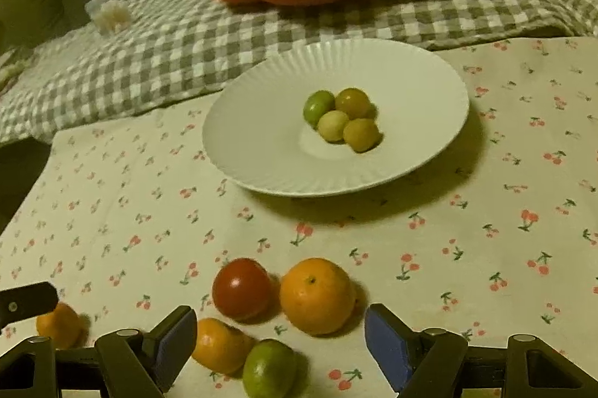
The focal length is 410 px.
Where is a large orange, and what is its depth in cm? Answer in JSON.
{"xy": [318, 295], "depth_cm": 20.8}
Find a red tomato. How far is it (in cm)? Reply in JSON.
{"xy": [242, 290], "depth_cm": 23.1}
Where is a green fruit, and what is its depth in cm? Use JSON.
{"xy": [270, 363], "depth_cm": 19.7}
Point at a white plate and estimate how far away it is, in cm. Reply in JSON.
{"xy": [258, 137], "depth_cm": 33.4}
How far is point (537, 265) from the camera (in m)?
0.203
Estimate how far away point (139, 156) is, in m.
0.424
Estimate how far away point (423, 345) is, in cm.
9.4
